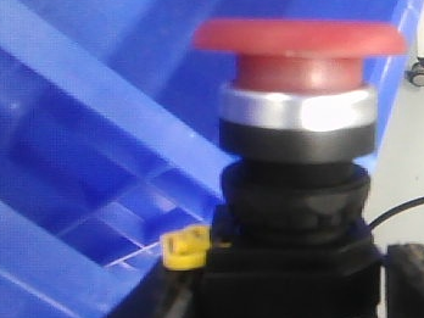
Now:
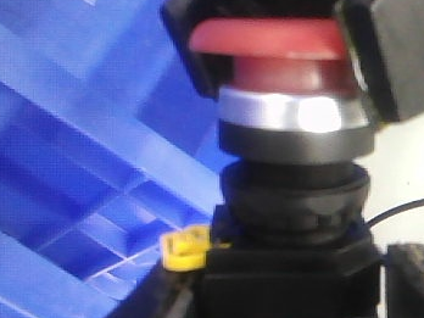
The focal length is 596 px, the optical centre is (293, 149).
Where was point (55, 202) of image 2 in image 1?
[74, 189]
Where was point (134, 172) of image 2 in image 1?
[156, 159]
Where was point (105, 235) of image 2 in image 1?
[123, 224]
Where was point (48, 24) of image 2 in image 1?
[66, 11]
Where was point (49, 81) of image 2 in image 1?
[74, 66]
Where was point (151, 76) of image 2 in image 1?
[168, 65]
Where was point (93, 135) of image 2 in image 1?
[117, 122]
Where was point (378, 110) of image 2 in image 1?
moved
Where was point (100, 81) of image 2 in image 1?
[117, 69]
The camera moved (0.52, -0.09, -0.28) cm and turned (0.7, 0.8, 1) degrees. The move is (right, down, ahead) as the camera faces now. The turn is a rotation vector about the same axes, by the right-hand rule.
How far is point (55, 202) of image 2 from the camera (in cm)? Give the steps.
Match in image 1: (74, 189)
Lens distortion: small
With the camera's turn undone = (74, 189) rotated by (-0.7, -0.8, -1) degrees = (65, 200)
Parallax in x = 65 - 55 = 10 px
Pixels from centre = 65 - 293 = -228 px
Depth = (focal length · move right - pixels from centre · move ahead) / parallax = (596 · 0.52 - (-228) · (-0.28)) / 10 = (309.92 - 63.84) / 10 = 246.08 / 10 = 24.6 cm
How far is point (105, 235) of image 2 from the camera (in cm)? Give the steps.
Match in image 1: (123, 224)
Lens distortion: small
With the camera's turn undone = (123, 224) rotated by (-0.7, -0.8, -1) degrees = (115, 235)
Parallax in x = 115 - 105 = 10 px
Pixels from centre = 115 - 293 = -178 px
Depth = (focal length · move right - pixels from centre · move ahead) / parallax = (596 · 0.52 - (-178) · (-0.28)) / 10 = (309.92 - 49.84) / 10 = 260.08 / 10 = 26.0 cm
